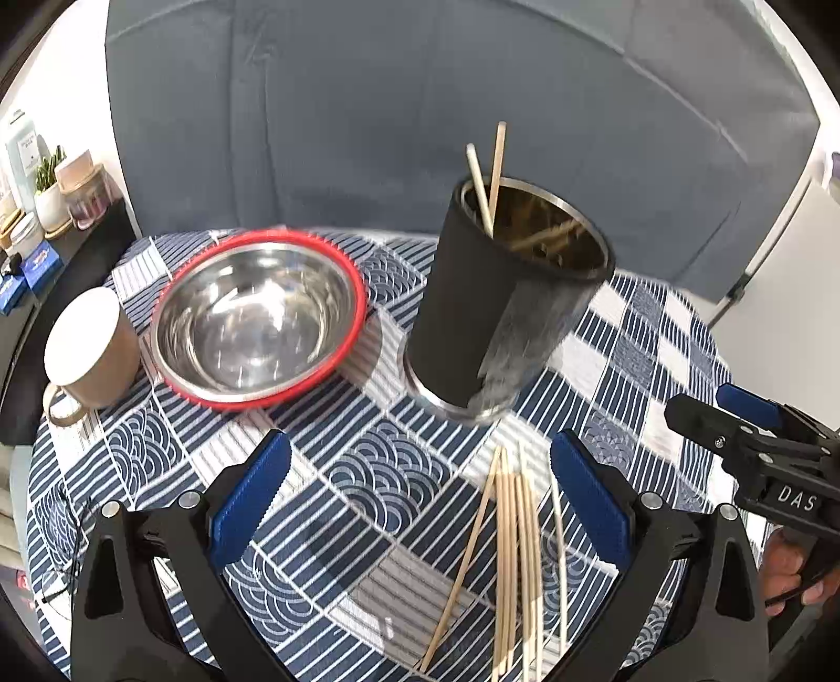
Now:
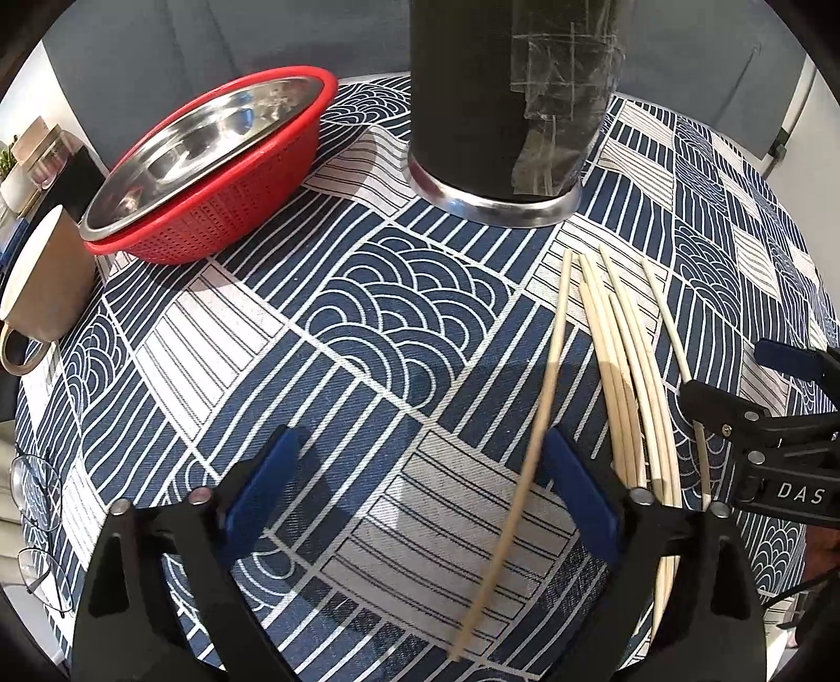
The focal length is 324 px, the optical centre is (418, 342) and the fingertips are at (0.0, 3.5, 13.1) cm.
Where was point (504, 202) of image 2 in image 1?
[461, 408]
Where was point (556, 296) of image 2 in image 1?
[480, 476]
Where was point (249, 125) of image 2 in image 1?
[291, 285]
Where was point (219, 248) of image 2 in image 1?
[267, 404]
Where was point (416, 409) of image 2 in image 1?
[389, 534]
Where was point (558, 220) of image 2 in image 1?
[496, 419]
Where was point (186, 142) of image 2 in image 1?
[235, 275]
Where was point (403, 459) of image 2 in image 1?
[380, 559]
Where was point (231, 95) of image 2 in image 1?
[278, 246]
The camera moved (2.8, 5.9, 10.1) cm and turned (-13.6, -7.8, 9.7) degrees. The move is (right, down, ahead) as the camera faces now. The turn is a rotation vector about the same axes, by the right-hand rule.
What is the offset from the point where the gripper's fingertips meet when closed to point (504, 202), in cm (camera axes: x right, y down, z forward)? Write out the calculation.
Match in image 1: (461, 408)
Lens distortion: too large to triangulate
Depth by eye ≈ 15.3 cm
Right of the camera ≈ 4.5 cm
Down from the camera ≈ -7.3 cm
From the fingertips = (right, down, depth) − fingertips = (4.5, -7.3, 15.3) − (0.0, 3.5, 13.1) = (4.5, -10.8, 2.2) cm
Would the fingertips close on that exact spot? no
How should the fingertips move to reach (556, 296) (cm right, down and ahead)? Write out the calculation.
Match in image 1: (480, 476)
Lens distortion: too large to triangulate
Depth by eye ≈ 14.3 cm
Right of the camera ≈ 6.6 cm
Down from the camera ≈ -2.2 cm
From the fingertips = (right, down, depth) − fingertips = (6.6, -2.2, 14.3) − (0.0, 3.5, 13.1) = (6.6, -5.7, 1.2) cm
Would the fingertips close on that exact spot? no
